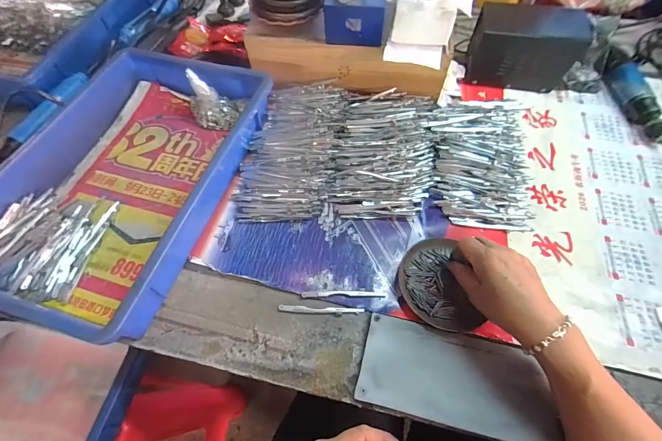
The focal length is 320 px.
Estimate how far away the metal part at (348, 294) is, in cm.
40.6
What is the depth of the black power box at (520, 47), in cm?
56.6
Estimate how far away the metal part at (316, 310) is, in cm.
39.6
